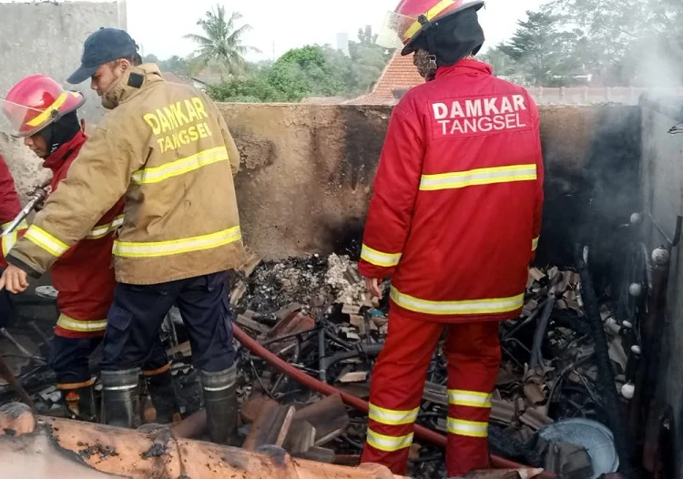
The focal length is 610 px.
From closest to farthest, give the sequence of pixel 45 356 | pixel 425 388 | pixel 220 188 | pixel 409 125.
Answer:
1. pixel 409 125
2. pixel 220 188
3. pixel 425 388
4. pixel 45 356

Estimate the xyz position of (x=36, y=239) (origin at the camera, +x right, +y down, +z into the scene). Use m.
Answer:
(-1.39, 0.00, 2.81)

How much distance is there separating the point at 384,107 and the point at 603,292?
218 cm

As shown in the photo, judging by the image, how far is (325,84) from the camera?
144ft

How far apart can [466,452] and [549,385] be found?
3.80 ft

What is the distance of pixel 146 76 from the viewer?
9.95ft

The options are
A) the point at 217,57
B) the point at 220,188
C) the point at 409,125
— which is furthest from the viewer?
the point at 217,57

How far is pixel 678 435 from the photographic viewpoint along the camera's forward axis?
2.49m

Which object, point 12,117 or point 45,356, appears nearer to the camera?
point 12,117

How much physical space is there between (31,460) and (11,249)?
199 cm

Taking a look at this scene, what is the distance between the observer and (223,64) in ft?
176

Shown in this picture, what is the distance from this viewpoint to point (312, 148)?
16.4 ft

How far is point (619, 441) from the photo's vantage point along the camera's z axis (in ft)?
9.43

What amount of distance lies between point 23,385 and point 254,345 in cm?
164

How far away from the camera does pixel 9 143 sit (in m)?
5.05

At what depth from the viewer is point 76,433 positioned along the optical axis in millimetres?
1246

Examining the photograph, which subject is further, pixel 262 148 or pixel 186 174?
pixel 262 148

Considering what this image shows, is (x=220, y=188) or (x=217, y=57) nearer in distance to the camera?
(x=220, y=188)

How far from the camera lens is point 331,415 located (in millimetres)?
3514

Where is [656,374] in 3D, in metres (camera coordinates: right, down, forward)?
(1.43, 0.61, 2.79)

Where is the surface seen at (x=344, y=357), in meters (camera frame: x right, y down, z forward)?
(0.02, 0.81, 4.20)

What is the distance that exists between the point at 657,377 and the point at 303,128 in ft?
10.3

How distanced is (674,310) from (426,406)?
1602 millimetres
